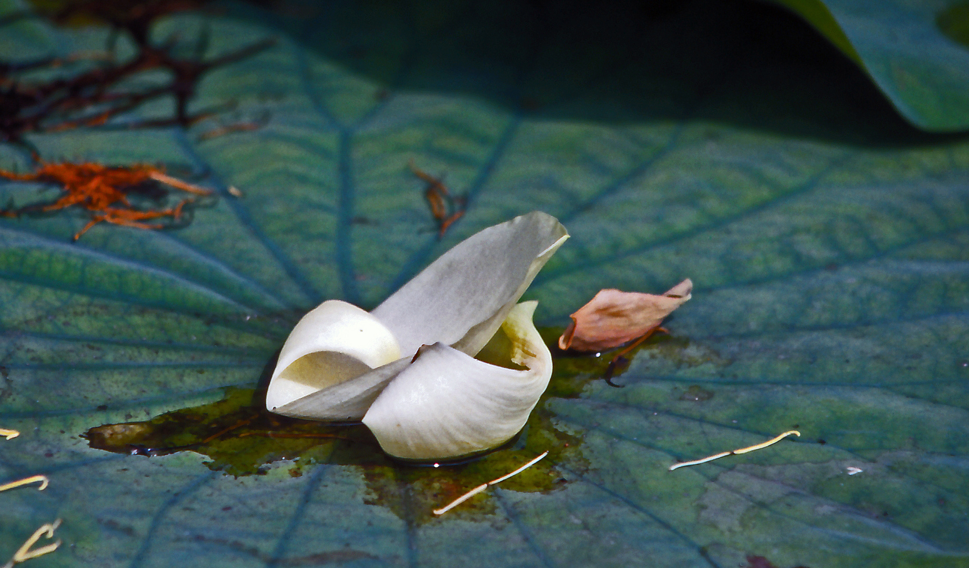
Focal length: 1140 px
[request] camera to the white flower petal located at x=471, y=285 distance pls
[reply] 31.0 cm
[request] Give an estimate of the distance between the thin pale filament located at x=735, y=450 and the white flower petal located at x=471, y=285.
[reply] 8.3 cm
